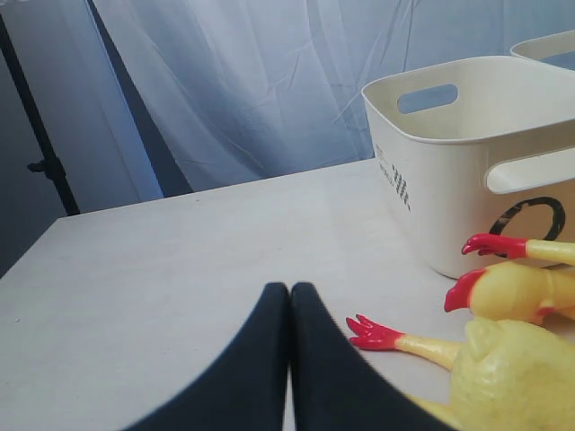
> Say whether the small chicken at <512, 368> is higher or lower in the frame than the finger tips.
Lower.
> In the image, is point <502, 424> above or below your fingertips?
Below.
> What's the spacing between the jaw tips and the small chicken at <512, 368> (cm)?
17.8cm.
